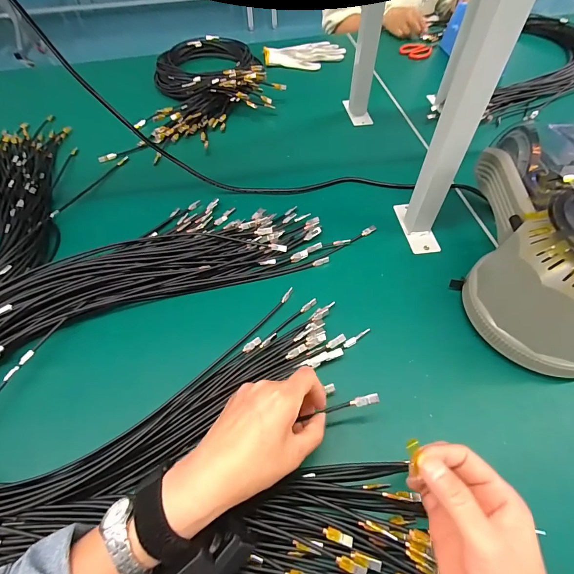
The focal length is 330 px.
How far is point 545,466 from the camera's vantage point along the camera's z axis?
0.308 m

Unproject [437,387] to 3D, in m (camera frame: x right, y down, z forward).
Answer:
(0.159, 0.107, 0.354)

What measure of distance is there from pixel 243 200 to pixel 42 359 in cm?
34.4

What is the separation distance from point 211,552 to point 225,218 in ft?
1.342

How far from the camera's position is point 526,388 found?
0.346 meters

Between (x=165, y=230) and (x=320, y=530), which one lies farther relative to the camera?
(x=165, y=230)

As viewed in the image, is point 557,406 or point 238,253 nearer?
point 557,406

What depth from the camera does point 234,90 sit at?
0.698m

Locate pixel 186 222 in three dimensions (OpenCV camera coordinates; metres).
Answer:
(-0.155, -0.100, 0.513)

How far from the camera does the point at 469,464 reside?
23.1 cm

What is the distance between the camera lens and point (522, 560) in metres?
0.192

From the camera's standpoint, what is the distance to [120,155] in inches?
24.92

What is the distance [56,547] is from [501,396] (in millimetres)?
398

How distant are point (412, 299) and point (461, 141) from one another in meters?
0.187

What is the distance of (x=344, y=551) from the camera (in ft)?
0.873

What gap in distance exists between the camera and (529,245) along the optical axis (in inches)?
12.51

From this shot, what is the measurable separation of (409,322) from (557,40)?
983 millimetres

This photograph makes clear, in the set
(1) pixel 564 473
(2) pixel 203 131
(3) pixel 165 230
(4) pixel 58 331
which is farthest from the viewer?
(2) pixel 203 131

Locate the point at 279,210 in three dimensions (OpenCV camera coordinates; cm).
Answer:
(-1.1, -11.8, 51.5)

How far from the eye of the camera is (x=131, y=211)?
0.596 m

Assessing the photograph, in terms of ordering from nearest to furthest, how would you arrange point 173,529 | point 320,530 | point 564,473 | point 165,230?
point 173,529 → point 320,530 → point 564,473 → point 165,230

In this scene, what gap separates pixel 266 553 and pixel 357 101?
710 mm

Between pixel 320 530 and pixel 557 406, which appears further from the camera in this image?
pixel 557 406
